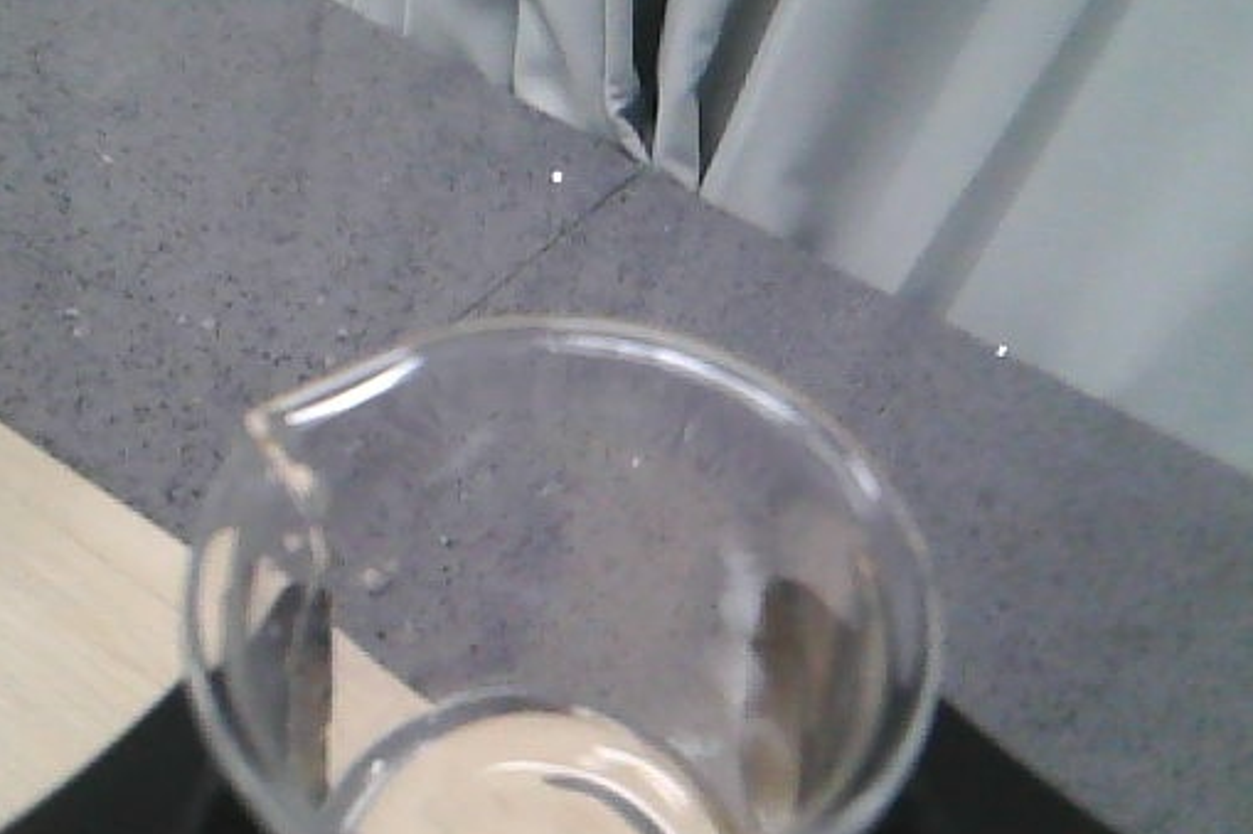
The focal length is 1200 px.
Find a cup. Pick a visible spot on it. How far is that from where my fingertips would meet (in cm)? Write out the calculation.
Where the fingertips would meet: at (562, 669), depth ~ 11.7 cm
Cup: at (564, 626), depth ~ 13.0 cm
Ahead = object depth - fingertip depth = 13.0 - 11.7 = 1.3 cm
Right of the fingertips ~ 0.0 cm
Down from the fingertips ~ -0.1 cm
Distance = sqrt(ahead**2 + right**2 + down**2) = sqrt(1.3**2 + 0.0**2 + (-0.1)**2) = 1.3 cm
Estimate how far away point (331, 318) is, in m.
0.432
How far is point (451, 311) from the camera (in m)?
0.455
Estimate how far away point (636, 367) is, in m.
0.104
